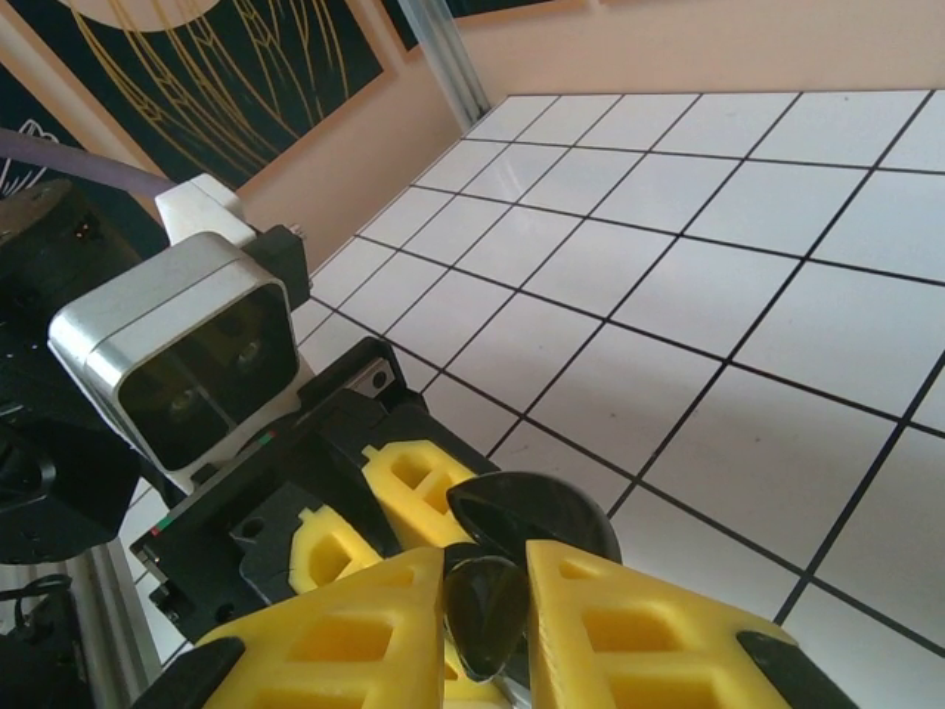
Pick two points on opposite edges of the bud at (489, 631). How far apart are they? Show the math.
Real span ≈ 1.7 cm
Opposite edges: (483, 556), (493, 677)
Apparent span = √((493 - 483)² + (677 - 556)²) = 121 px
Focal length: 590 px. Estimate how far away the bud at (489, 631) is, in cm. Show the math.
Distance = focal length · real span / apparent span = 590 · 1.7 / 121 = 8.3 cm
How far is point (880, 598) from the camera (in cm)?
25.7
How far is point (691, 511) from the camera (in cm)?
32.1
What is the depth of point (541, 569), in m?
0.079
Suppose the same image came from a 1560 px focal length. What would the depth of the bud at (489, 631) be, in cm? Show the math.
Distance = focal length · real span / apparent span = 1560 · 1.7 / 121 = 21.9 cm
